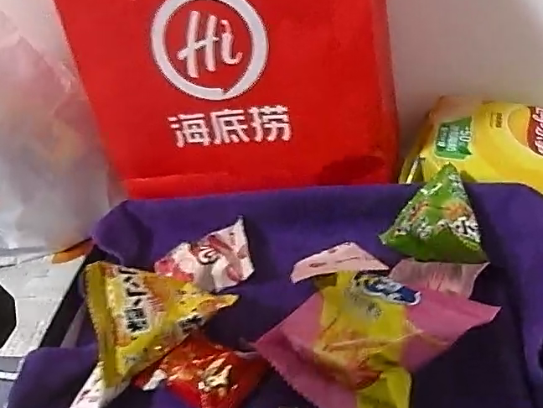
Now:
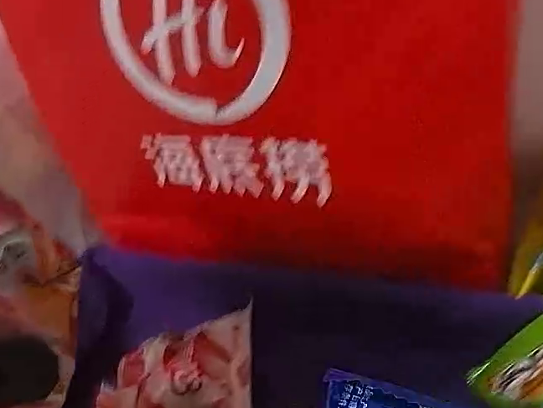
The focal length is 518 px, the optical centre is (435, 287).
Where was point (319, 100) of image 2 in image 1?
[283, 81]
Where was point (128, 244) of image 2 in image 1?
[149, 194]
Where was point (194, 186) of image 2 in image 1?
[205, 142]
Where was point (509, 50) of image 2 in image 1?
[376, 42]
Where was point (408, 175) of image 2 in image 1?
[332, 116]
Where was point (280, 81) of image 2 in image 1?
[261, 72]
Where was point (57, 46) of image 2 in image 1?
[114, 60]
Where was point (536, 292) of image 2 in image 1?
[416, 181]
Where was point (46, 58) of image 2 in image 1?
[104, 69]
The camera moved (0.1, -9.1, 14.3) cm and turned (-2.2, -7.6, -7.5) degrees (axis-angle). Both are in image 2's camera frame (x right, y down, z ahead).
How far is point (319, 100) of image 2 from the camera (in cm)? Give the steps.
Same point in image 1: (283, 81)
Lens distortion: too large to triangulate
Depth ≈ 16.6 cm
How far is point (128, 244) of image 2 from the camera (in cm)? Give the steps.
Same point in image 1: (149, 194)
Lens distortion: too large to triangulate
Depth ≈ 25.1 cm
